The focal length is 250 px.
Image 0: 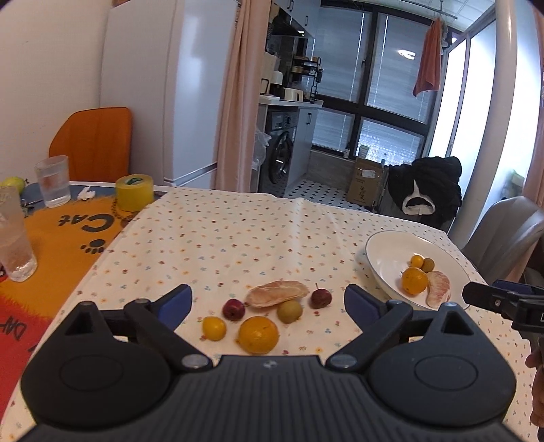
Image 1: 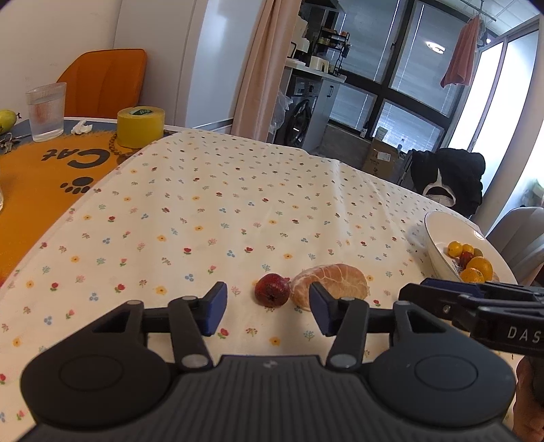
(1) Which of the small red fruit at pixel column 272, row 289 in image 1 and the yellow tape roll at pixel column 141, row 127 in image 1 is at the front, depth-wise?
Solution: The small red fruit is nearer the lens.
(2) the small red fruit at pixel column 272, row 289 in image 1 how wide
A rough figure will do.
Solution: About 26 mm across.
